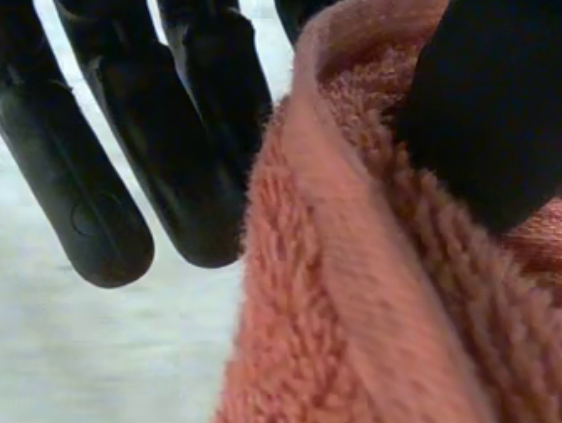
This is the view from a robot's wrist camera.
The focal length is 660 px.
what depth is the surface at (178,319) at
Reply in plain English.
In camera coordinates, the surface at (178,319) has a depth of 642 millimeters.

Tell me if the surface at (5,161) is beyond 300 millimeters from the camera. (Y/N)
Y

The surface at (215,329) and the surface at (14,420): which of them is farther from the lens? Reply in plain English.
Of the pair the surface at (215,329) and the surface at (14,420), the one farther out is the surface at (215,329).

Range to the surface at (183,336)? Reply in plain English.
The range from the camera to the surface at (183,336) is 638 millimeters.

depth of the surface at (41,368)
Reply in plain English.
Measured from the camera, the surface at (41,368) is 579 millimeters away.

From the viewpoint of this shot, is the surface at (213,344) under 2000 millimeters away? (Y/N)
Y

Measure the straight-line distance from the surface at (215,329) to the surface at (183,336). Reply in plain English.
distance from the surface at (215,329) to the surface at (183,336) is roughly 33 millimeters

